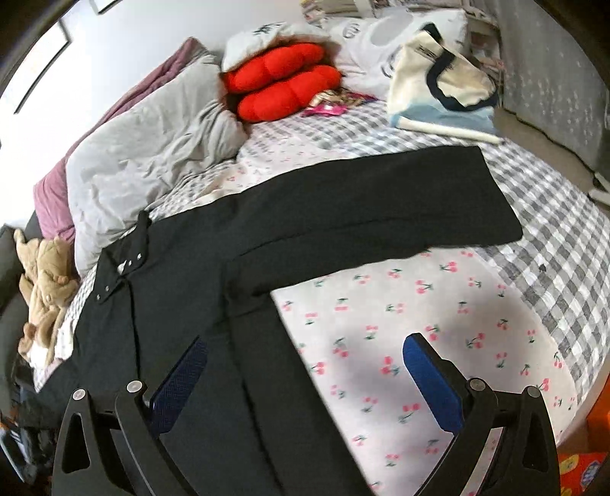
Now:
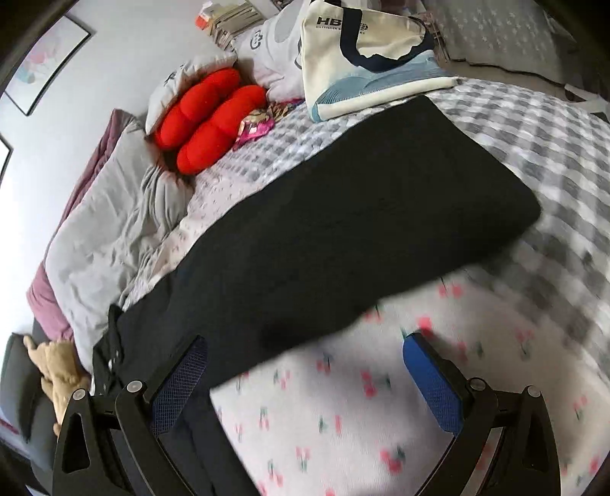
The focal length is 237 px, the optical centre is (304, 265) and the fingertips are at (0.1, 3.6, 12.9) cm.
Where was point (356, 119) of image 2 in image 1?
[424, 138]
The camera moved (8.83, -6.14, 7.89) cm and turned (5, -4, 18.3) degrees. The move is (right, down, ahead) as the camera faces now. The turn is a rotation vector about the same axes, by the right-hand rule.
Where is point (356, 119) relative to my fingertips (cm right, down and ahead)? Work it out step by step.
In image 1: (424, 138)
Lens distortion: too large to triangulate
Estimated depth ≈ 25.2 cm
Right of the camera ≈ 6.5 cm
Down from the camera ≈ -18.5 cm
Offset = (right, down, depth) − fingertips = (6.5, -18.5, 25.2) − (0.1, 3.6, 12.9) = (6.4, -22.1, 12.3) cm
Would closing now pinch that exact spot? no
